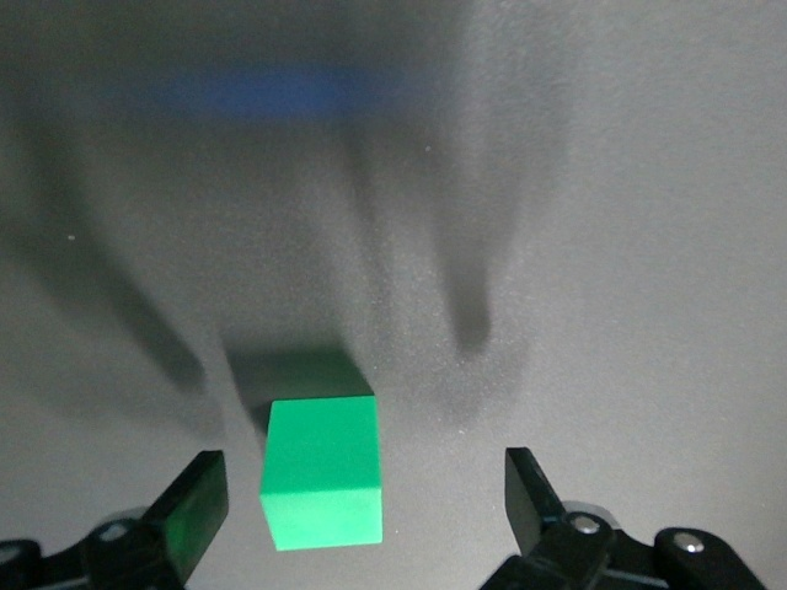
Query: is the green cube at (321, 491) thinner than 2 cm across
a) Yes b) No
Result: b
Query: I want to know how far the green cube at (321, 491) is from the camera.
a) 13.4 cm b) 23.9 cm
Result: a
